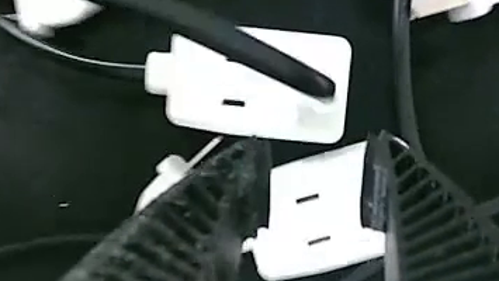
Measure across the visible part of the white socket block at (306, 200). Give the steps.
Actual size ~ 3.1 cm
Edges: (296, 160), (326, 271)
Size in the image = sqrt((326 - 296)**2 + (271 - 160)**2) = 115 px
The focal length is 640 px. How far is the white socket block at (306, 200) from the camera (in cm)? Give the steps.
Depth = focal length * actual size / size in the image = 640 * 3.1 / 115 = 17.3 cm
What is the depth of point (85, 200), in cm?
19.2
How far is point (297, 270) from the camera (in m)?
0.171
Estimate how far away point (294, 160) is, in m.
0.191
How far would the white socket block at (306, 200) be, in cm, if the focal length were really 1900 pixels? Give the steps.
Depth = focal length * actual size / size in the image = 1900 * 3.1 / 115 = 51.2 cm
